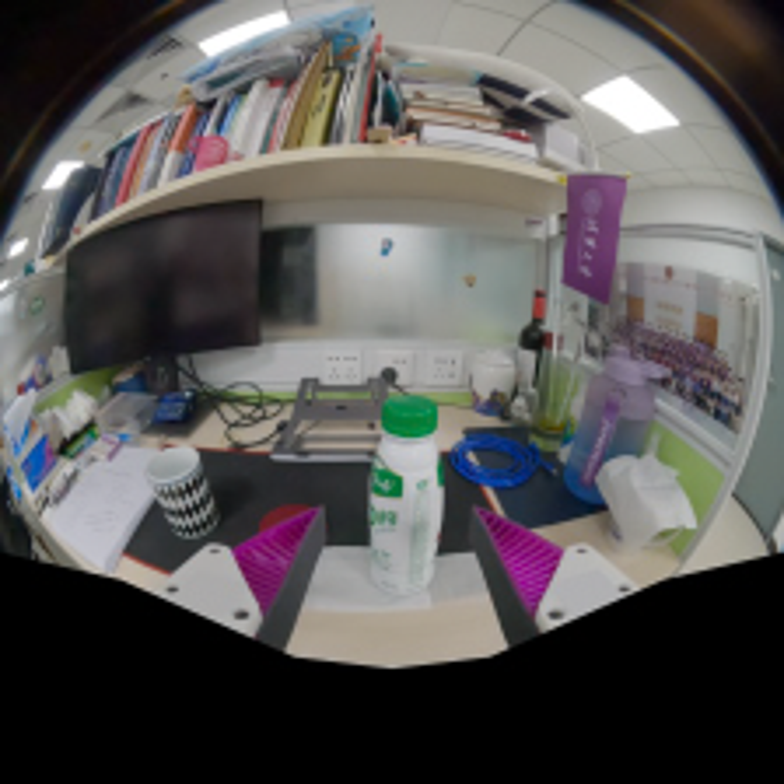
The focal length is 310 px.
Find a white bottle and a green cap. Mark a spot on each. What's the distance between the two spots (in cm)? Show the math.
White bottle: at (407, 477), depth ≈ 22.3 cm
Green cap: at (404, 418), depth ≈ 22.0 cm
Gap in the image plane ≈ 4.5 cm
Depth gap = 22.3 - 22.0 = 0.3 cm
Straight-line distance = √(gap in the image plane² + depth gap²) = √(4.5² + 0.3²) = 4.5 cm
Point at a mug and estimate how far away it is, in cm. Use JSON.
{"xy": [176, 484], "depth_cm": 26.5}
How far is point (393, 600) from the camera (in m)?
0.257
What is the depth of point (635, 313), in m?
0.351
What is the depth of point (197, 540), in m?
0.290
